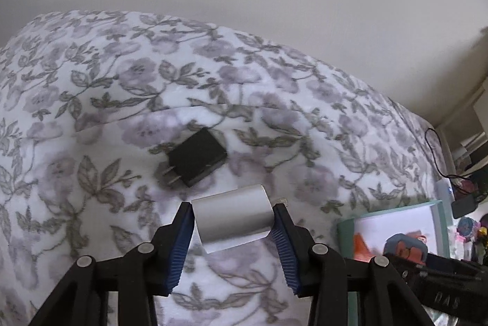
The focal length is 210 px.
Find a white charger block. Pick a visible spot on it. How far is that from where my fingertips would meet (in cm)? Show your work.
Where the fingertips would meet: pixel (229, 207), depth: about 13.1 cm
White charger block: pixel (235, 218), depth: about 10.3 cm
Ahead = object depth - fingertip depth = 10.3 - 13.1 = -2.8 cm
Right of the fingertips: about 0.3 cm
Down from the fingertips: about -0.1 cm
Straight-line distance = sqrt(ahead^2 + right^2 + down^2) = sqrt((-2.8)^2 + 0.3^2 + (-0.1)^2) = 2.8 cm
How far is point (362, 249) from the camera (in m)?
0.20
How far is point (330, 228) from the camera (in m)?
0.23
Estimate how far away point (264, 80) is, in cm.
32.3
